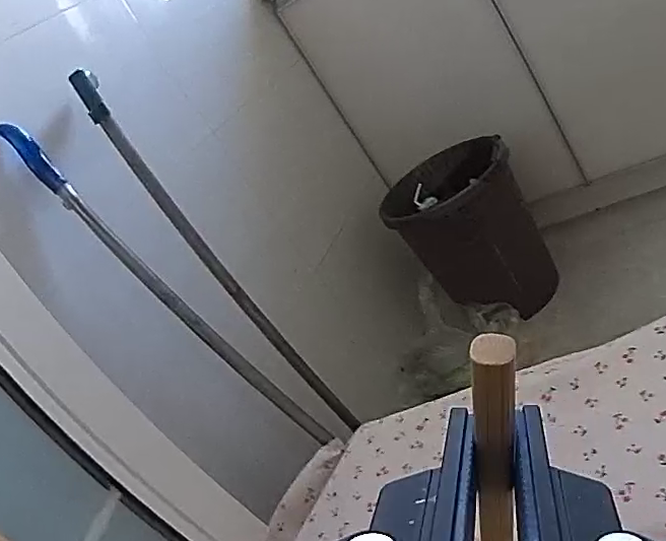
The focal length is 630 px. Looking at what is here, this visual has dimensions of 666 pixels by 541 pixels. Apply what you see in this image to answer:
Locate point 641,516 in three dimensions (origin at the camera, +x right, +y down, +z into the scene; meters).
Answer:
(0.221, 0.187, 0.400)

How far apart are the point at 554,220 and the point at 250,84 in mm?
700

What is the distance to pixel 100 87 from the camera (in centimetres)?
83.8

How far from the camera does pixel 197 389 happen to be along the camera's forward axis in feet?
2.701

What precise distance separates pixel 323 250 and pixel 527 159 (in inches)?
18.11

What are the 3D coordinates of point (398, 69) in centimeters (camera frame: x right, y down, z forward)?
(11.9, -40.0, 120.3)

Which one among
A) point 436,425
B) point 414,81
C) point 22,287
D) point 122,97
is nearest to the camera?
point 22,287

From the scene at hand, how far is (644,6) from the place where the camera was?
93.9 centimetres

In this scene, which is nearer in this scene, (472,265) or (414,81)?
(472,265)

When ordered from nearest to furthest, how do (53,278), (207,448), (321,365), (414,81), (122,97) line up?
1. (53,278)
2. (207,448)
3. (122,97)
4. (321,365)
5. (414,81)

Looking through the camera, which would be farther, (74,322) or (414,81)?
(414,81)

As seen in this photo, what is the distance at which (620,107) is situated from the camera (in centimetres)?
107.6

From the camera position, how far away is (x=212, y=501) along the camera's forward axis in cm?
65.1

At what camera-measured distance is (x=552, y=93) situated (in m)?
1.112

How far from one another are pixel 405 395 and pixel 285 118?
1.875ft

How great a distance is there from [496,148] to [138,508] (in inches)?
32.70

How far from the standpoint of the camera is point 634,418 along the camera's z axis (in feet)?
1.572

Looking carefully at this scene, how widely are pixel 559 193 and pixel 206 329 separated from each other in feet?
2.716

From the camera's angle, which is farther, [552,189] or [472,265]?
[552,189]

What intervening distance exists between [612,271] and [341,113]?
64.9 centimetres

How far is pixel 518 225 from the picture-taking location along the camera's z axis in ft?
3.513

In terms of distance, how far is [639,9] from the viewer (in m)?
0.947

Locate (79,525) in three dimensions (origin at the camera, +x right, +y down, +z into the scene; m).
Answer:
(-0.258, 0.237, 0.537)
